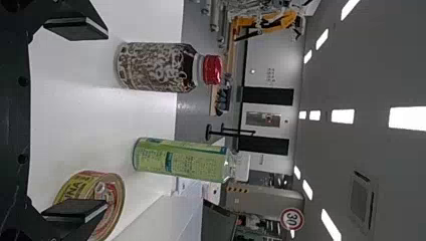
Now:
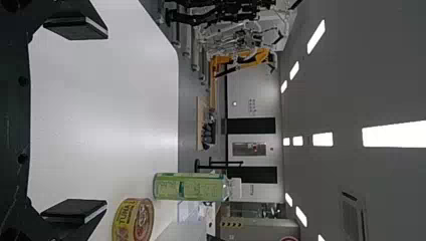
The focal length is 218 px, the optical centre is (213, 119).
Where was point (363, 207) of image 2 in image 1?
[375, 189]
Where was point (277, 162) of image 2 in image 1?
[290, 134]
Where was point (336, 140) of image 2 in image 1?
[357, 118]
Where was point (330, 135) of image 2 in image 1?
[351, 112]
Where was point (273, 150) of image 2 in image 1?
[288, 122]
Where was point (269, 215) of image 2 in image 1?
[276, 185]
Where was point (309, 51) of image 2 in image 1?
[343, 18]
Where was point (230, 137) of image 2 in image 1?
[245, 105]
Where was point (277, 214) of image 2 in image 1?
[284, 185]
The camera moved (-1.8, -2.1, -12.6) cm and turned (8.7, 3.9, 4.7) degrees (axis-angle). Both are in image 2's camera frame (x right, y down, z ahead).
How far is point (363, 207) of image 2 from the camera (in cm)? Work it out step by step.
In image 1: (375, 189)
Lens distortion: small
Without the rotation = (375, 189) rotated by (-8.7, -3.9, -4.7) degrees = (368, 210)
Disparity in x = 368 - 363 = 5 px, too small to triangulate
Depth by eye ≈ 320.7 cm
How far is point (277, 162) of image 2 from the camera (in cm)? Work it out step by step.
In image 1: (290, 134)
Lens distortion: small
Without the rotation = (290, 134) rotated by (-8.7, -3.9, -4.7) degrees = (277, 161)
Disparity in y = 161 - 162 = -1 px, too small to triangulate
Depth by eye ≈ 1024.5 cm
